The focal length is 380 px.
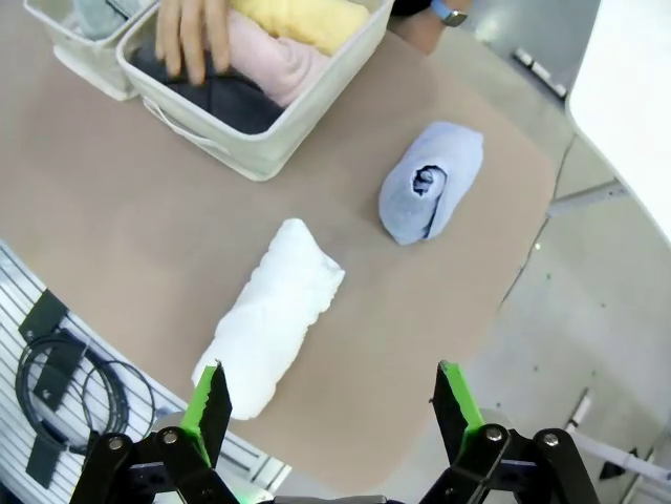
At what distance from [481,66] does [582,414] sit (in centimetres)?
178.3

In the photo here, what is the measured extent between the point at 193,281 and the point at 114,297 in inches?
4.34

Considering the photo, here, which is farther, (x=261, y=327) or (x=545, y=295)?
(x=545, y=295)

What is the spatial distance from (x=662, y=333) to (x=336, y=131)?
2403 millimetres

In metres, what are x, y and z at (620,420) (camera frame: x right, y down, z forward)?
(1.609, 0.905, 1.593)

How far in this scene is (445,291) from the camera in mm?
495

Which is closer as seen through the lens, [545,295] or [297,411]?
[297,411]

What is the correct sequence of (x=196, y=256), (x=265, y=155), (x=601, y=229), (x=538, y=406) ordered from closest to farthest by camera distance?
(x=265, y=155), (x=196, y=256), (x=538, y=406), (x=601, y=229)

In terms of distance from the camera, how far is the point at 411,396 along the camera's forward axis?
1.568 feet

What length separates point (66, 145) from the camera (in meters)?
0.429

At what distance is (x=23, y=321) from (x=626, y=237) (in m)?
2.465

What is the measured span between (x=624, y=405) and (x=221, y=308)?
224.3 centimetres

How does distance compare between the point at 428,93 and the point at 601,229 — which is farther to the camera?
the point at 601,229

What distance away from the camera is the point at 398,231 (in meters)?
0.439

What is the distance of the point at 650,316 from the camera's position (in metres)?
1.673

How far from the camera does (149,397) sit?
0.560 metres

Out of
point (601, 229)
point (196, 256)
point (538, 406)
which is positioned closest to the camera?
point (196, 256)

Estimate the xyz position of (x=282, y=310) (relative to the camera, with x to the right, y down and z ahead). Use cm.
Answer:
(-5.6, 5.2, 39.3)

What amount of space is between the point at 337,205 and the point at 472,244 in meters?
0.195

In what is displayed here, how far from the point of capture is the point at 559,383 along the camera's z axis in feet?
5.050

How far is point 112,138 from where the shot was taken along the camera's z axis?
0.440m

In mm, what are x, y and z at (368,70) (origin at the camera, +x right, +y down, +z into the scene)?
(47, -272, 502)

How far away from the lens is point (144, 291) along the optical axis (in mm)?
436
